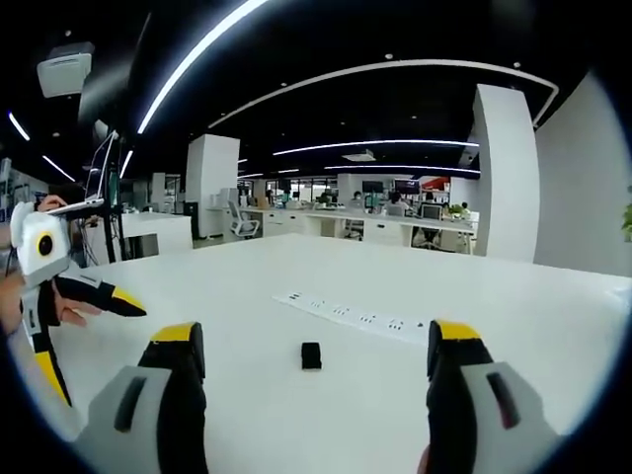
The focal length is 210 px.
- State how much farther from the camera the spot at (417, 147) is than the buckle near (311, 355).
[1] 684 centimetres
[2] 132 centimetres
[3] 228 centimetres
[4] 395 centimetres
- 4
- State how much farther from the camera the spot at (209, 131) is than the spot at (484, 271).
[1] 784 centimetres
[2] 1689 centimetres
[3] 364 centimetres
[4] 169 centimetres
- 3
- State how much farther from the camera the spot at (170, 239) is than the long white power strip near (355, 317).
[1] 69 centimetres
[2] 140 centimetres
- 2
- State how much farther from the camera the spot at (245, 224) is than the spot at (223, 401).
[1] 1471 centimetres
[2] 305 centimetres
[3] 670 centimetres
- 2
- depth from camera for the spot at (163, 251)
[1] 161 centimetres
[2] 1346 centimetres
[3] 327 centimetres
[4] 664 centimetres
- 1
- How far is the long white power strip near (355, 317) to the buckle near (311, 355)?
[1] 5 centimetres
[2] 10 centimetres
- 2
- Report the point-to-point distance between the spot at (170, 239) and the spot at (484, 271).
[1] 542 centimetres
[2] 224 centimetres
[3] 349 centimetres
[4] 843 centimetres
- 2
